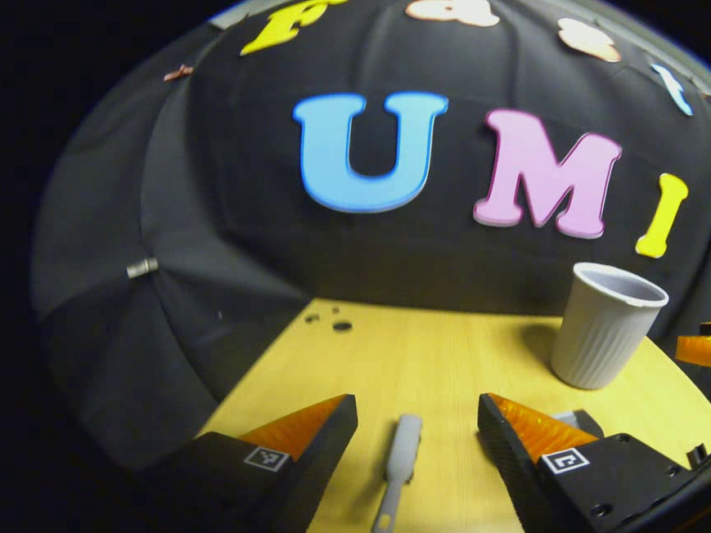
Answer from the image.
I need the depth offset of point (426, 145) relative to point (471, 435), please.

~5.9 inches.

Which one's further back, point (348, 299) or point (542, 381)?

Point (348, 299).

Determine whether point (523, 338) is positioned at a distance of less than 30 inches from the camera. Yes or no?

Yes.

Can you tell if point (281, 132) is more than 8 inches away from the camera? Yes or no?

Yes.

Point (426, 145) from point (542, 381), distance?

~22.2 inches.

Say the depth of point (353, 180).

~19.6 inches.

